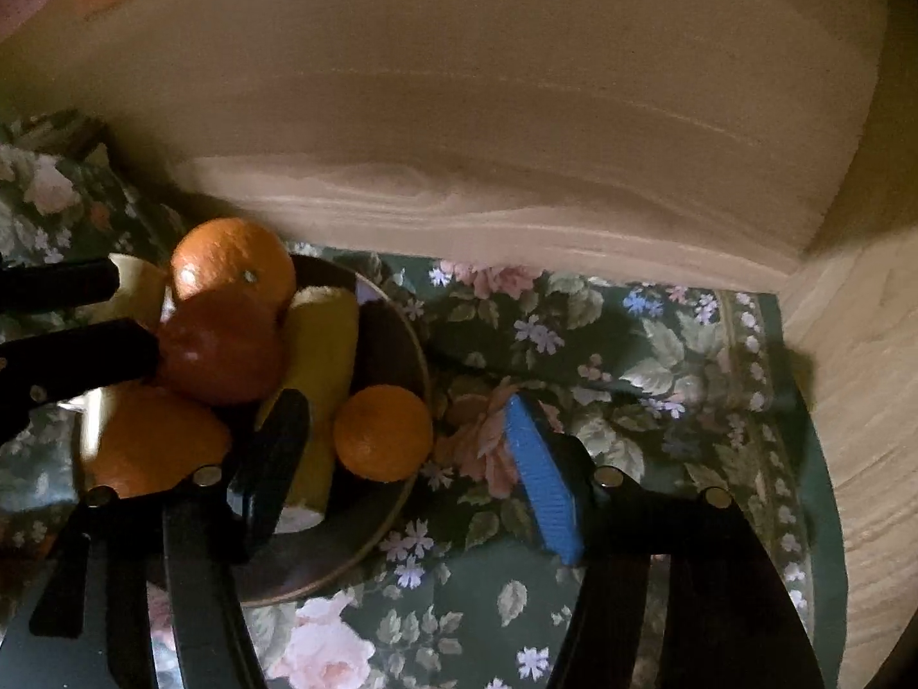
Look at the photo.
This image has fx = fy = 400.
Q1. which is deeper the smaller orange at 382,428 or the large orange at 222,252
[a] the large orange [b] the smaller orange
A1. [a]

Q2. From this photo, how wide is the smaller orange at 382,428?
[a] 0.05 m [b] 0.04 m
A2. [b]

